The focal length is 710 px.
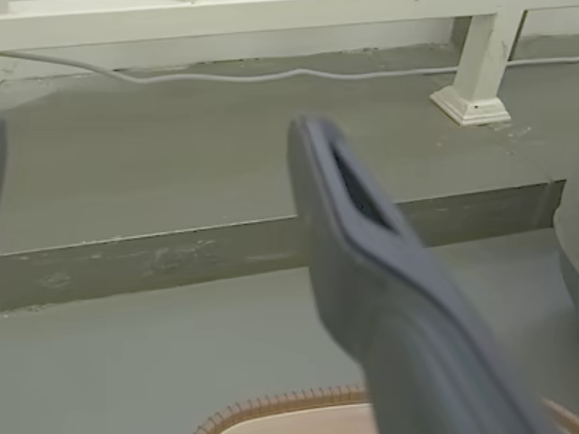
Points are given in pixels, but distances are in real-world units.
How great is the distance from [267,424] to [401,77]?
63.2cm

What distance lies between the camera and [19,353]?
663 millimetres

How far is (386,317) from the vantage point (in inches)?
3.42

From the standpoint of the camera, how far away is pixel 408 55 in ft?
3.516

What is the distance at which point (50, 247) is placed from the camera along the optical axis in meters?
0.669

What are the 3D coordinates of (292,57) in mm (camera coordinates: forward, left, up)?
(1049, -6, 233)

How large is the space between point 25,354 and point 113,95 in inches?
14.74

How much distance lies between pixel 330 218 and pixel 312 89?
0.891 metres

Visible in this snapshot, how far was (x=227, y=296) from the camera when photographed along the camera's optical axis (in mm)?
764

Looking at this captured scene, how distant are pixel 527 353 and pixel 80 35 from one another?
1.739ft

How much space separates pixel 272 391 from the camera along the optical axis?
0.687 metres

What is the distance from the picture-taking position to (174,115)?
880mm

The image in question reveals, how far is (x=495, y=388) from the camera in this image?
3.07 inches

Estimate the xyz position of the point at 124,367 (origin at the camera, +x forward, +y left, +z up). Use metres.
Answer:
(0.675, 0.154, -0.141)

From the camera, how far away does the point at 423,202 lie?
32.19 inches

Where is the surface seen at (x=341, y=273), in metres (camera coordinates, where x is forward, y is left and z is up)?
(0.093, -0.006, -0.007)

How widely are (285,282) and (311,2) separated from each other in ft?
0.982

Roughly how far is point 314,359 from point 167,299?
6.04 inches
